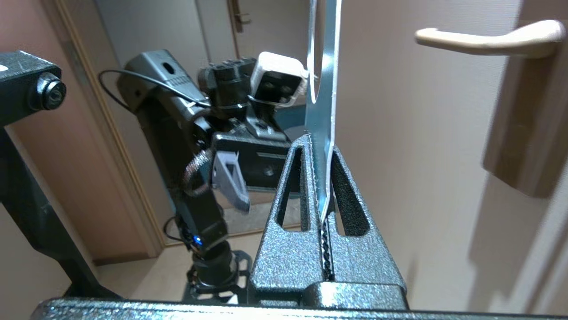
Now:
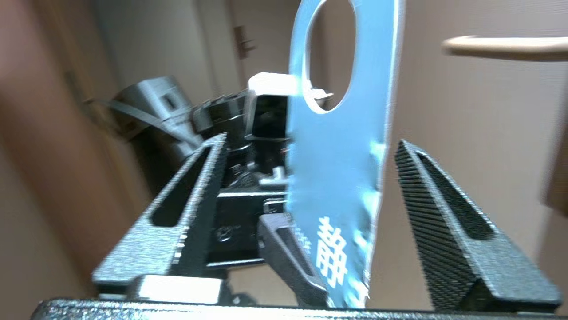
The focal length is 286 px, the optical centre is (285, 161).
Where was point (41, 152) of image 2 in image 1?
[42, 122]
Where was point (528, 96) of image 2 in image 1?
[478, 80]
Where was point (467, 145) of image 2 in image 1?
[434, 120]
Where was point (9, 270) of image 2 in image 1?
[18, 232]
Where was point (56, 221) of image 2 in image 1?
[58, 189]
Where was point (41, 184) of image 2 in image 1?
[43, 152]
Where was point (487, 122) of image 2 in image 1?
[449, 101]
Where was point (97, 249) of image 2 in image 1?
[98, 215]
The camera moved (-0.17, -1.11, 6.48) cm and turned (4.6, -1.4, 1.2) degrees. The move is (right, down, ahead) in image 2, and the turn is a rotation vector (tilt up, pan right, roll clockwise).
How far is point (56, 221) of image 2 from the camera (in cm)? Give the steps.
In image 1: (58, 189)
Lens distortion: small
With the camera's turn undone = (58, 189) rotated by (-4.6, 1.4, -1.2) degrees = (67, 216)
Shift in x = 67 - 56 = 11 px
Pixels from centre = 67 - 285 = -218 px
Depth = (focal length * move right - pixels from centre * move ahead) / shift = (286 * (-0.17) - (-218) * 6.48) / 11 = (-48.62 - (-1412.64)) / 11 = 1364.02 / 11 = 124.0 cm
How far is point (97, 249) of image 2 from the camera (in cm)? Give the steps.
In image 1: (98, 215)
Lens distortion: small
With the camera's turn undone = (98, 215) rotated by (-4.6, 1.4, -1.2) degrees = (106, 242)
Shift in x = 106 - 97 = 9 px, too small to triangulate
Depth: about 129.1 cm
